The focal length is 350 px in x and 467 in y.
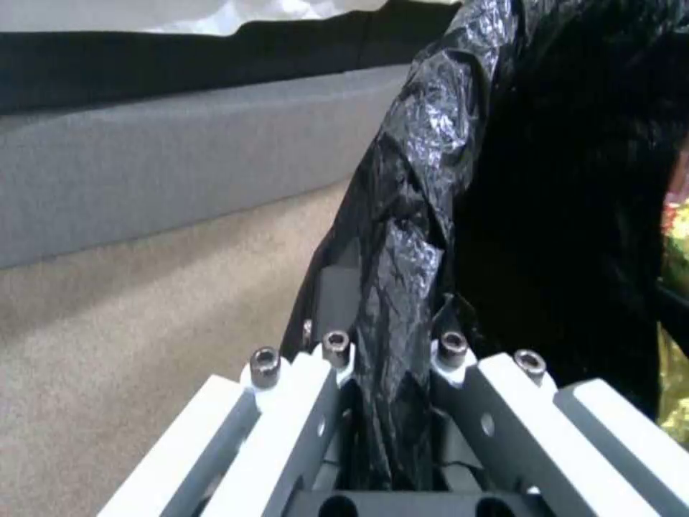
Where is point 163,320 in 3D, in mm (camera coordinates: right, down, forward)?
(-241, 60, 457)

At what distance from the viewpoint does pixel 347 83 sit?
612 millimetres

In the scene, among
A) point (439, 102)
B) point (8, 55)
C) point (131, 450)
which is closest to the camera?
point (439, 102)

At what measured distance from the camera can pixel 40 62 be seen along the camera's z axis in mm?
297

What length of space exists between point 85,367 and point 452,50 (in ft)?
1.484

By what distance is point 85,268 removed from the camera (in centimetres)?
45.0

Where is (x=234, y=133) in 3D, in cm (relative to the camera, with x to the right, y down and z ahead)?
(-15.3, -12.9, 47.4)

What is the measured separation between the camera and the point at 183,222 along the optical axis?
515mm

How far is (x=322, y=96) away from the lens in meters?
0.564

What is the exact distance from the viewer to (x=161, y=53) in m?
0.362

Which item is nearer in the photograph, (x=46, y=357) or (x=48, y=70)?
(x=48, y=70)

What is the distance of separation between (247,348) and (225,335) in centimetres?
3.3

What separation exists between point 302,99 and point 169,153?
204mm

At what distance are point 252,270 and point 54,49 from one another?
31.2 cm

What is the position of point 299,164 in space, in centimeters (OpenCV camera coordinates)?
(-8.3, -12.6, 61.7)

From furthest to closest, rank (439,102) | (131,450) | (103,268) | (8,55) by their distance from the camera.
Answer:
(103,268)
(131,450)
(8,55)
(439,102)

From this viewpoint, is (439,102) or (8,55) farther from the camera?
(8,55)

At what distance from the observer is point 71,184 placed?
37.2 cm

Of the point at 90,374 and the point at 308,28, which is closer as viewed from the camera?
the point at 90,374

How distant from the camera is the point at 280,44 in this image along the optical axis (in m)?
0.466

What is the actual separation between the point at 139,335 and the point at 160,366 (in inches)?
1.71

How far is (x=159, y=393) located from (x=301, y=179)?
1.184ft

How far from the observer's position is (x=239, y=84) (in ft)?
1.494
